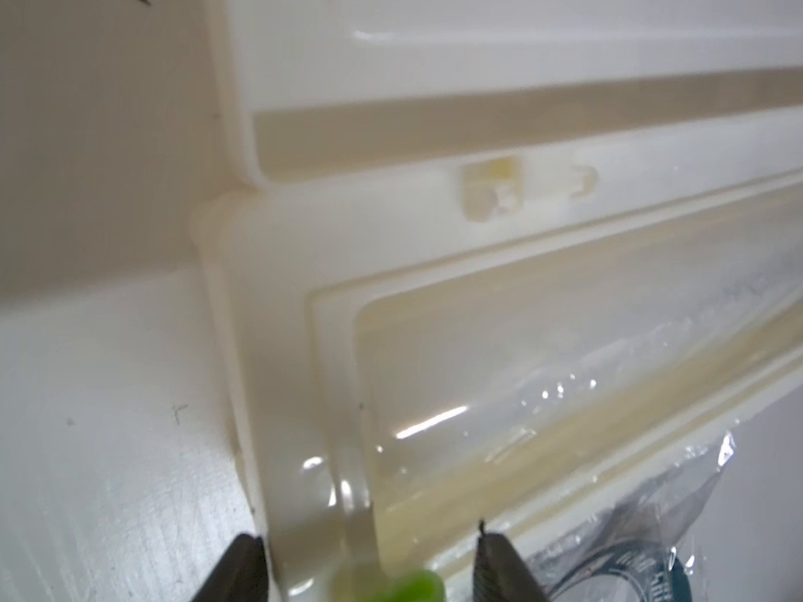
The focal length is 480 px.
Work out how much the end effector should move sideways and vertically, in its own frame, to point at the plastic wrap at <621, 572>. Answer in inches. right by 5.6 / down by 6.9
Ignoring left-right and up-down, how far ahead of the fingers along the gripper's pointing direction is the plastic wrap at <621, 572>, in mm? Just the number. 114
